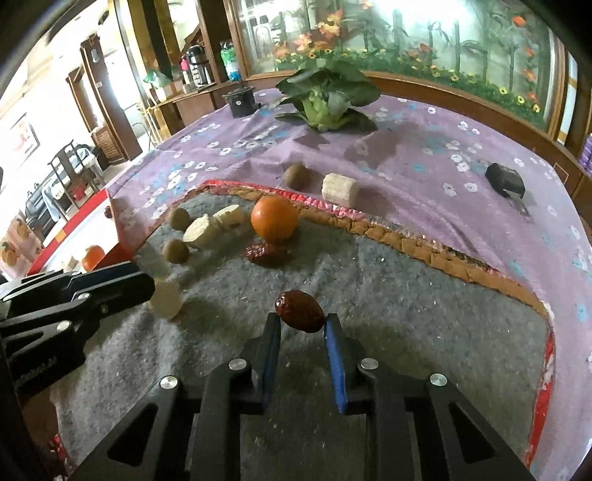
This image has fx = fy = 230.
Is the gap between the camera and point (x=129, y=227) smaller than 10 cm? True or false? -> False
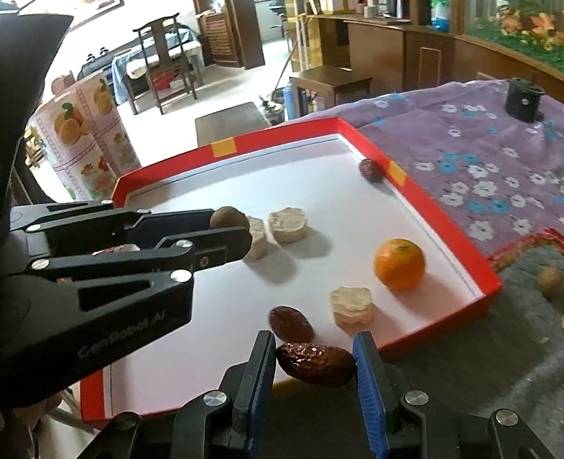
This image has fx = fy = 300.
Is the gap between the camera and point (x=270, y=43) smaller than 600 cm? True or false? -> True
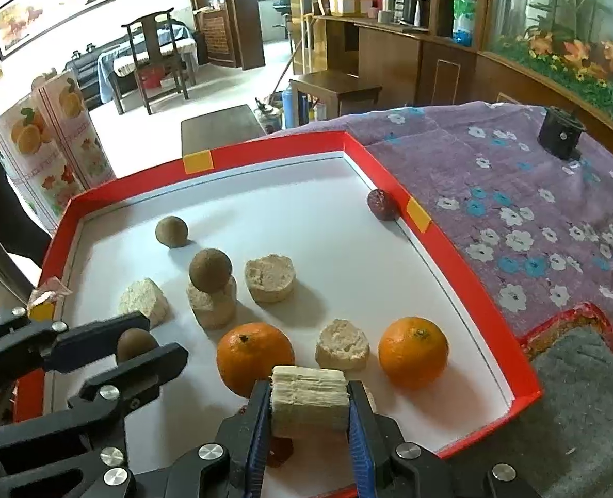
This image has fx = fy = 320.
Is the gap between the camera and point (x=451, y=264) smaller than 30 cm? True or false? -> True
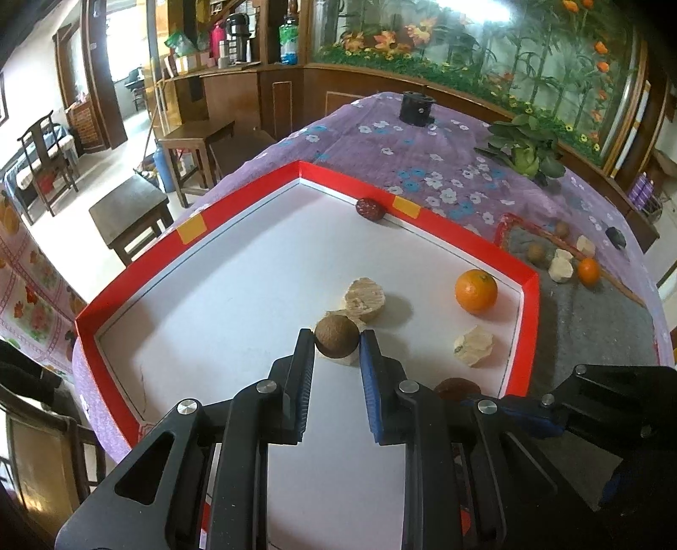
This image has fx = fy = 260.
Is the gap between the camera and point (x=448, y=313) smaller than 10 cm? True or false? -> False
